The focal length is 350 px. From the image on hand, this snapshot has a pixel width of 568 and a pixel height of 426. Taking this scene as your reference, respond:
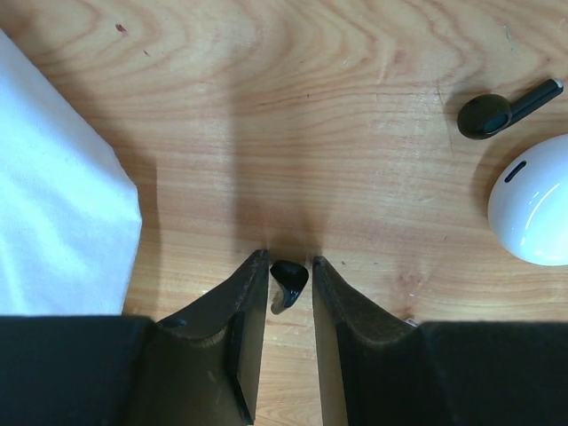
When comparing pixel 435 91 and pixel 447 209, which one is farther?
pixel 447 209

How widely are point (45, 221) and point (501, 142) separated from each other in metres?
0.163

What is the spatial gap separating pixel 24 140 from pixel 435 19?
0.427ft

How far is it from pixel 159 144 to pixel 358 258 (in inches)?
3.63

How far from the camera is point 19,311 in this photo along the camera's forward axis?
5.00 inches

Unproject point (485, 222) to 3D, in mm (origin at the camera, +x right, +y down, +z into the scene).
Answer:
(79, 2, 139)

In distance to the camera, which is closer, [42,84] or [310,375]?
[42,84]

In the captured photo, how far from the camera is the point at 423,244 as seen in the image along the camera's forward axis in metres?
0.145

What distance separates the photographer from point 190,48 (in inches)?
4.24

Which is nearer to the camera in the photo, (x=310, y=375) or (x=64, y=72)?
(x=64, y=72)

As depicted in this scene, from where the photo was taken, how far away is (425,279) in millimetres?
155

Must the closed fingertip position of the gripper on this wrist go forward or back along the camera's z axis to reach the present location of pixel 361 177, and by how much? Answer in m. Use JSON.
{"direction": "back", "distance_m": 0.020}

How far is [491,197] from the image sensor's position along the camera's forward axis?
12.5cm

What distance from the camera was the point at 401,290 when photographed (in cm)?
15.9

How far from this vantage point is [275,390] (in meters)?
0.203

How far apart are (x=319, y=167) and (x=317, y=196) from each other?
0.040 feet

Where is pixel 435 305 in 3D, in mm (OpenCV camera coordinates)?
(69, 43, 164)

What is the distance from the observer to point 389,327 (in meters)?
0.073

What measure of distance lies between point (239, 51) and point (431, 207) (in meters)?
0.091

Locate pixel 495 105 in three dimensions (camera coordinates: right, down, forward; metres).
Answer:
(0.063, -0.034, 0.104)

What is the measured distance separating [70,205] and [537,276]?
192mm

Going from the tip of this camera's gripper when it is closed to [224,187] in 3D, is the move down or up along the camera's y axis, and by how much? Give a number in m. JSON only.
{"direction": "up", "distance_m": 0.029}

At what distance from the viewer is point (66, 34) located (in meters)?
0.106

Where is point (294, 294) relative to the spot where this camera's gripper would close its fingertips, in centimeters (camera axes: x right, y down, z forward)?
(0.3, 1.5, 0.1)

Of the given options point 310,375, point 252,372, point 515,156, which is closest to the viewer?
point 252,372

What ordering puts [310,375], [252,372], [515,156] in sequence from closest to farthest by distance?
[252,372]
[515,156]
[310,375]

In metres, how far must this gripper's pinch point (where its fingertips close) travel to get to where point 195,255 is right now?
0.040
